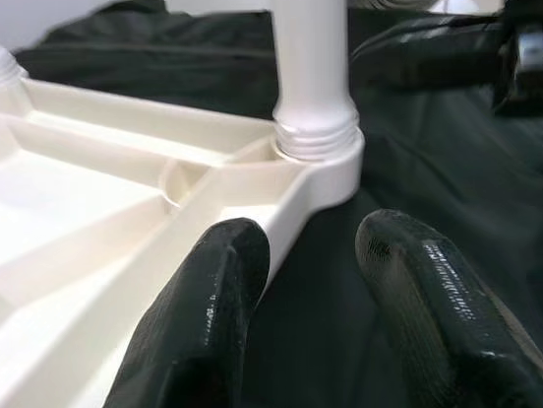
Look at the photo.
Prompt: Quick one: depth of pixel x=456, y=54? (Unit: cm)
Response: Close to 17.4 cm.

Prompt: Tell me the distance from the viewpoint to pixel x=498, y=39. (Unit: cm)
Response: It's 16.6 cm away.

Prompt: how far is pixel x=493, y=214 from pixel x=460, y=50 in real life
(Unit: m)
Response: Estimated: 0.113 m.

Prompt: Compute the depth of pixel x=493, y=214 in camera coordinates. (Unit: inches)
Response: About 9.5 in from the camera.

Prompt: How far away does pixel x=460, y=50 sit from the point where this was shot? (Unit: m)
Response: Looks like 0.173 m.

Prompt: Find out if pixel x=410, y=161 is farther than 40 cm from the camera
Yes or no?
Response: no

